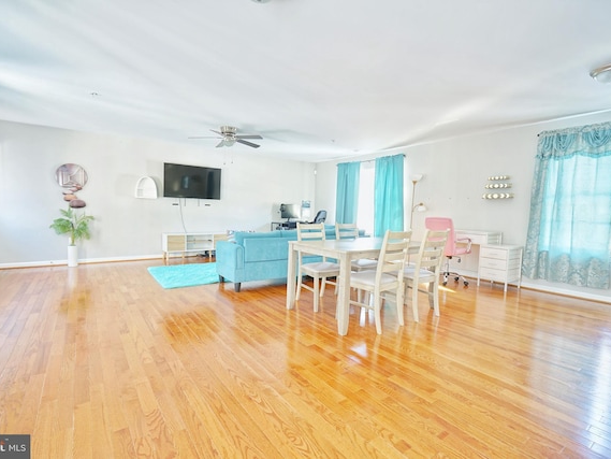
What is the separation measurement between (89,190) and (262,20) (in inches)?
211

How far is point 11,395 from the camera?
68.5 inches

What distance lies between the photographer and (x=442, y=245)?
3.31m

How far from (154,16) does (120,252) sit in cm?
524

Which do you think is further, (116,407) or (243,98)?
(243,98)

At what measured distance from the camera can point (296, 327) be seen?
292cm

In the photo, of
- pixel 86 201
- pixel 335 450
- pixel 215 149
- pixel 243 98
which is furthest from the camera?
pixel 215 149

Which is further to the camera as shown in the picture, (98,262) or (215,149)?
(215,149)

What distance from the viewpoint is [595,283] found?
13.4 feet

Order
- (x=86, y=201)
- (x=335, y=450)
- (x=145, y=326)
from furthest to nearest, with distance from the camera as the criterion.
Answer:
(x=86, y=201) → (x=145, y=326) → (x=335, y=450)

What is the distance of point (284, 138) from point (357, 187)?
8.23 feet

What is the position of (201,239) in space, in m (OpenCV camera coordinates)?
(-2.37, 0.22, 6.84)

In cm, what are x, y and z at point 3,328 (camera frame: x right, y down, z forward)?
(-270, 88, 265)

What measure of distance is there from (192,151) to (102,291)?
3951 mm

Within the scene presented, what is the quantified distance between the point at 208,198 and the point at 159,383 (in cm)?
563

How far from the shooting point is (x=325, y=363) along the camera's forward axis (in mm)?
2240

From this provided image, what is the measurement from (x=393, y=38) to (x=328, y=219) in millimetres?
6285

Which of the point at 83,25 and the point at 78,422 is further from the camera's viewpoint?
the point at 83,25

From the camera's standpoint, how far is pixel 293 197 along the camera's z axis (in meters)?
8.75

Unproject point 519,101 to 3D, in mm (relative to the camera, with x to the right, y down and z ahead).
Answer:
(2545, -1523, 3665)

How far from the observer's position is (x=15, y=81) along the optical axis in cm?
332

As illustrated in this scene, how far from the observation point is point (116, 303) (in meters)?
3.44

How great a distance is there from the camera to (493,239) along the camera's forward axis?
4.90 meters
